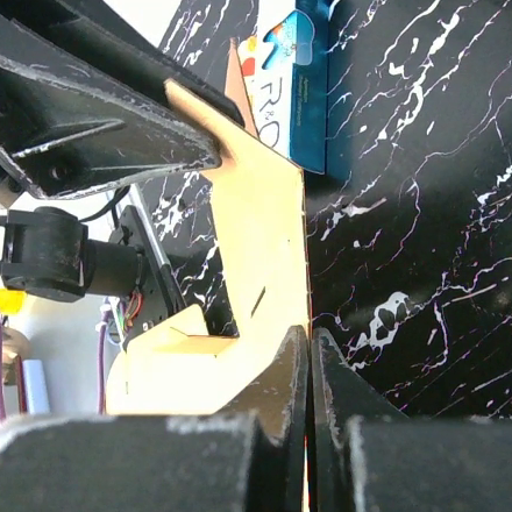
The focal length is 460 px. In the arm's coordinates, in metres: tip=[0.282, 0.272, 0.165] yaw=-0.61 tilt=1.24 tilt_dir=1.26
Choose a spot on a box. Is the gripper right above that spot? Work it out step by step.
Box: pixel (283, 59)
Going straight down, the gripper lands at: (490, 358)
Offset right in the image ≈ -0.123 m
Offset up in the image ≈ 0.242 m
Image right, in the arm's axes = (cos(yaw), sin(yaw)) = (cos(-0.61), sin(-0.61)) = (0.820, -0.573)
Image up, in the arm's axes = (-sin(yaw), cos(yaw)) = (0.573, 0.820)
Move = offset right × image right + offset up × image up = -0.123 × (0.820, -0.573) + 0.242 × (0.573, 0.820) = (0.038, 0.269) m
Goal = tip + move = (0.282, 0.272) + (0.038, 0.269) = (0.320, 0.541) m
Length of the move = √(0.038² + 0.269²) = 0.272 m
Lined up (within 0.02 m)? 0.272 ≥ 0.02, so no
